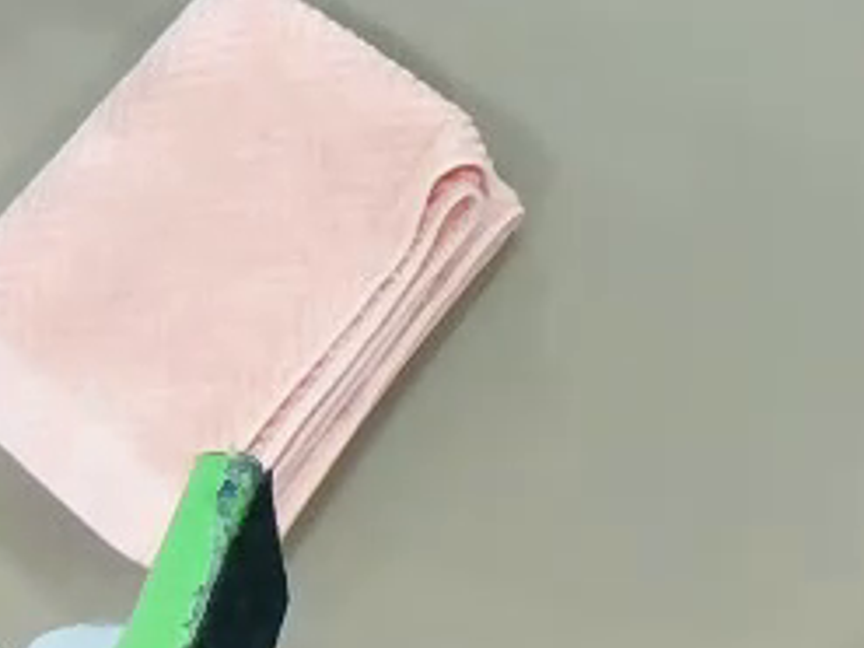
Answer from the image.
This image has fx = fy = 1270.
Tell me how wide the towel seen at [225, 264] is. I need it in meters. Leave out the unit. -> 0.26
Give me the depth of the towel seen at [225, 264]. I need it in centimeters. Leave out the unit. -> 58
